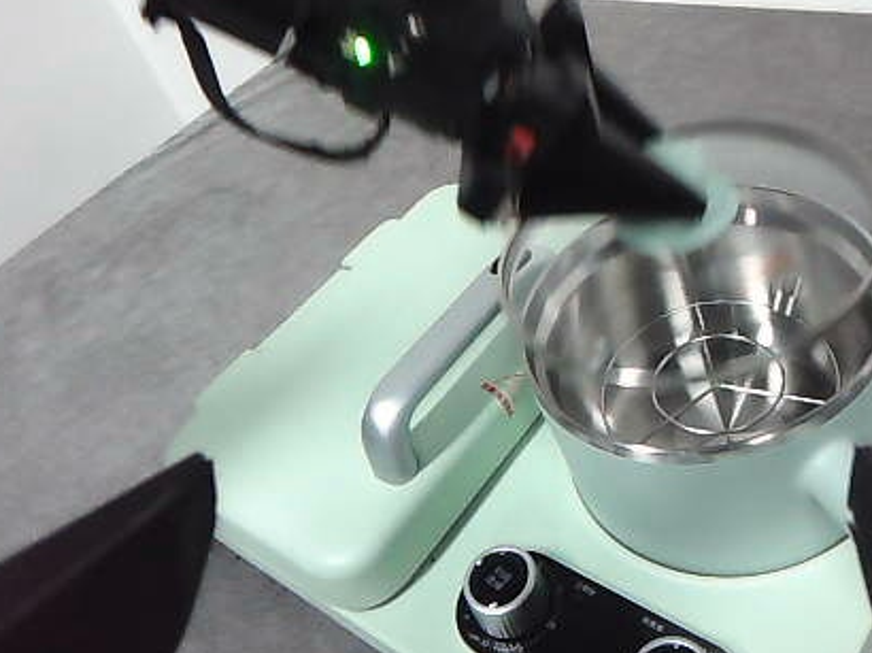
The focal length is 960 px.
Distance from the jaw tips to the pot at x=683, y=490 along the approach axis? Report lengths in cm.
The pot at x=683, y=490 is 20.2 centimeters ahead.
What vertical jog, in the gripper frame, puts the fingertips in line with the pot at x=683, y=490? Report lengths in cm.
The gripper should go 14.3 centimeters down.
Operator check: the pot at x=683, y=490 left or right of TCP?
right
